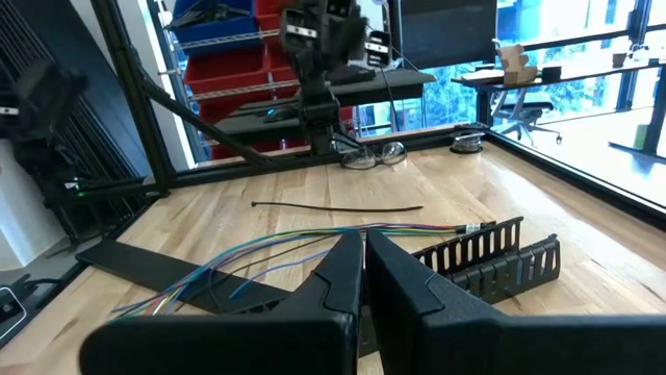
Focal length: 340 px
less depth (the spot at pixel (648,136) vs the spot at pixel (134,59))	The spot at pixel (134,59)
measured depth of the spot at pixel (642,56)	2.16 meters
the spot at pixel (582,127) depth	3.51 meters
